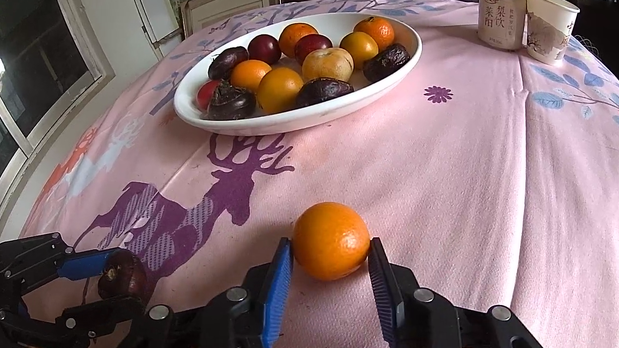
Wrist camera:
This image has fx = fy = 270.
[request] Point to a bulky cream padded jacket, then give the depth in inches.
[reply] This photo doesn't show any bulky cream padded jacket.
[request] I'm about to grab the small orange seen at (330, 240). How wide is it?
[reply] 1.3 inches
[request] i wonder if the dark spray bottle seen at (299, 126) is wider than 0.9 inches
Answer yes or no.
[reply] I can't spot any dark spray bottle.
